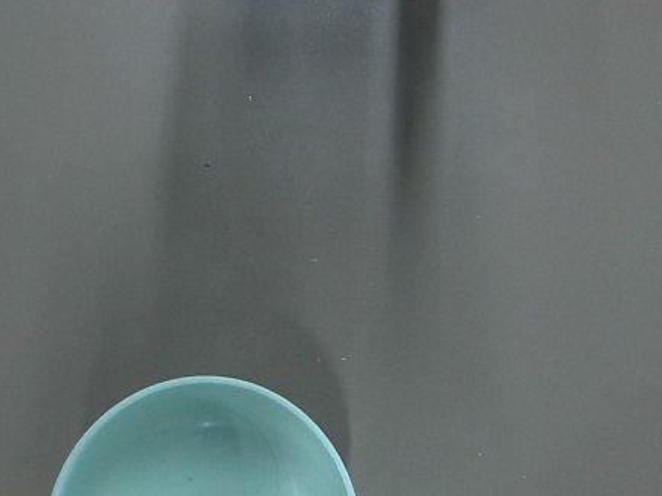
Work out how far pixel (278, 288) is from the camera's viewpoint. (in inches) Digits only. 14.8
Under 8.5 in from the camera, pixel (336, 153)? no
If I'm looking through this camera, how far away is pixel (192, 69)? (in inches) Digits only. 15.2
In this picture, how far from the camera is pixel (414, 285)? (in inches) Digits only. 14.9
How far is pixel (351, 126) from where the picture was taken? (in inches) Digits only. 15.2
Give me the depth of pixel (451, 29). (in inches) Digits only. 15.6
